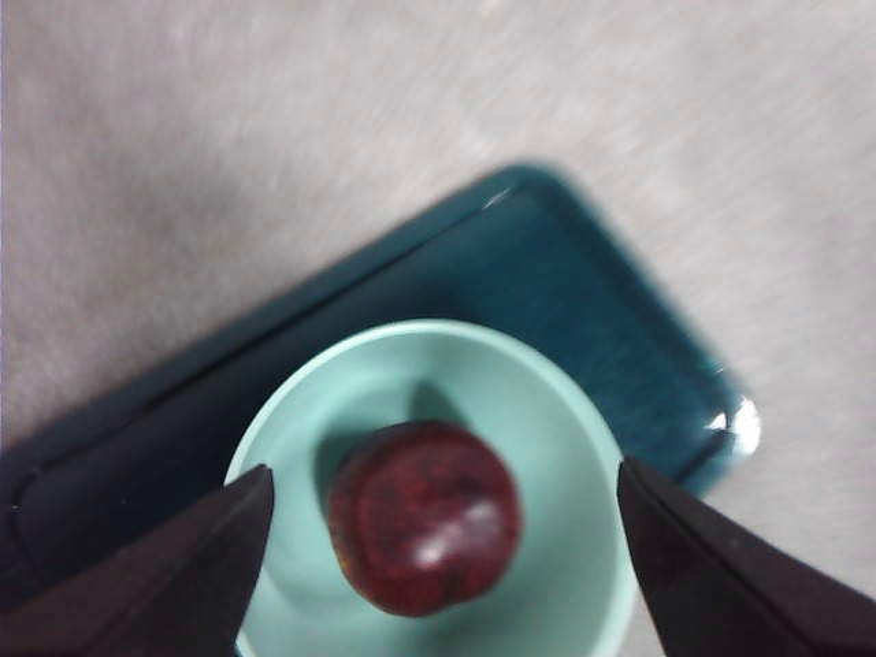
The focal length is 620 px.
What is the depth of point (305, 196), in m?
0.268
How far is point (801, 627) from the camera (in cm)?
6.9
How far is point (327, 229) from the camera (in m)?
0.266
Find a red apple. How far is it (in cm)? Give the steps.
Position in the image: (424, 507)
Endpoints: (334, 546), (514, 483)
Span in pixels = √((514 - 334)² + (546 - 483)²) = 191 px
Real span ≈ 6.2 cm
Depth = focal length · real span / span in pixels = 620 · 6.2 / 191 = 20.1 cm
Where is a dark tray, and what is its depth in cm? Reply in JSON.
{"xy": [509, 256], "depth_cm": 27.7}
